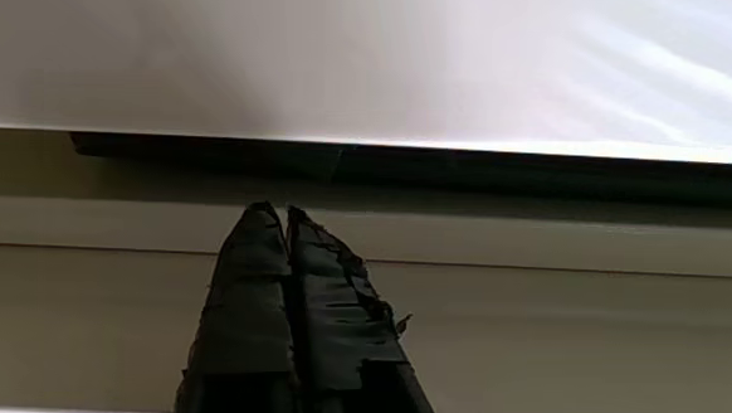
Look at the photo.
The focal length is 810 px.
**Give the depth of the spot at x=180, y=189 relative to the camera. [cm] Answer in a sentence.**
Along the camera's viewing axis, the spot at x=180, y=189 is 16.4 cm out.

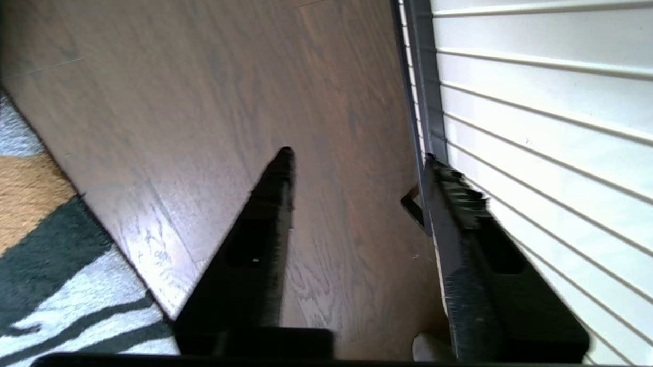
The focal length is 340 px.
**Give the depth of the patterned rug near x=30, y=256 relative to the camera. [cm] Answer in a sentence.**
Along the camera's viewing axis, the patterned rug near x=30, y=256 is 46.5 cm out.

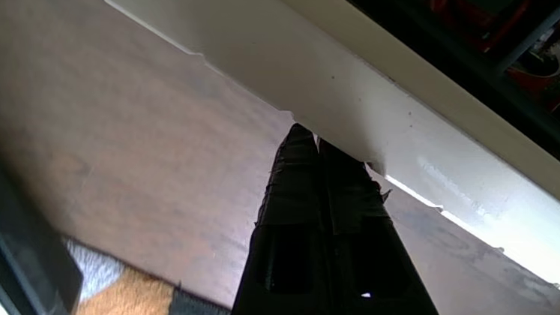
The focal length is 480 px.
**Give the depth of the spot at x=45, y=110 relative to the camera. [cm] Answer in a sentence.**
Along the camera's viewing axis, the spot at x=45, y=110 is 49.1 cm out.

